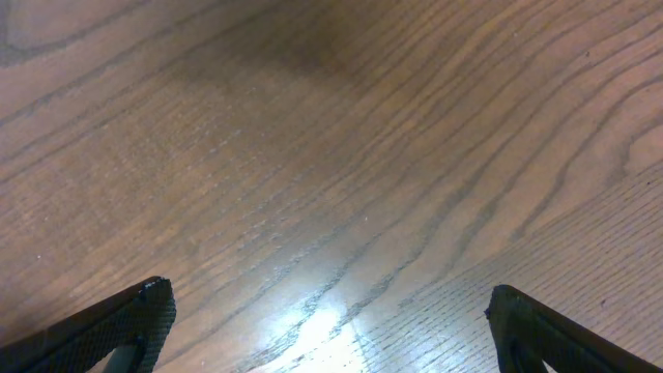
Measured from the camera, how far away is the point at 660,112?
194mm

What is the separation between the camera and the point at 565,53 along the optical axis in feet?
0.627

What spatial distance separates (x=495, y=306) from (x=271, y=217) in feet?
0.453

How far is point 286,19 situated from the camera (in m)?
0.191

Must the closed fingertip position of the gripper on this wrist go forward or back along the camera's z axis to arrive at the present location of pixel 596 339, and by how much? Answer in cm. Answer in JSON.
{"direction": "back", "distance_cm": 3.0}

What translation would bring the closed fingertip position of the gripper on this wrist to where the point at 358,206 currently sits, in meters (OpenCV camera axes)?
(0.018, -0.022, 0.107)

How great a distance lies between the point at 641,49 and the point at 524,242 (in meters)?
0.128

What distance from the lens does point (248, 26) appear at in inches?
7.53

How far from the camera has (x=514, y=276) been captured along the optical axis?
0.206 m

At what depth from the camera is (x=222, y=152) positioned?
199mm

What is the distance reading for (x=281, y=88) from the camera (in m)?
0.195

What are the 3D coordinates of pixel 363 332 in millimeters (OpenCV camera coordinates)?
(22, 93, 211)

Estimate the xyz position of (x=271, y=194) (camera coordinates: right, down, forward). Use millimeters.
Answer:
(-34, 6, 202)

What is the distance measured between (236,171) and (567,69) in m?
0.201

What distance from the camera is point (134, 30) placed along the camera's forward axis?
0.192 m

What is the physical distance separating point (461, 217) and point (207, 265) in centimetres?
15.8

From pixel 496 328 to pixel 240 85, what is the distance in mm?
172

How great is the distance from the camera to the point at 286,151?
0.653 ft

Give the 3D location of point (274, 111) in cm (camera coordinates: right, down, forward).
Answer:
(-3.2, -4.3, 19.6)

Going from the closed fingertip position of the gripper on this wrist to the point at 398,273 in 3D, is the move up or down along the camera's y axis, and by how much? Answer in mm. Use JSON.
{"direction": "down", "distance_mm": 19}

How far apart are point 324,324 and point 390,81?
0.504 feet

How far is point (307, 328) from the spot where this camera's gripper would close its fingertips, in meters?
0.130
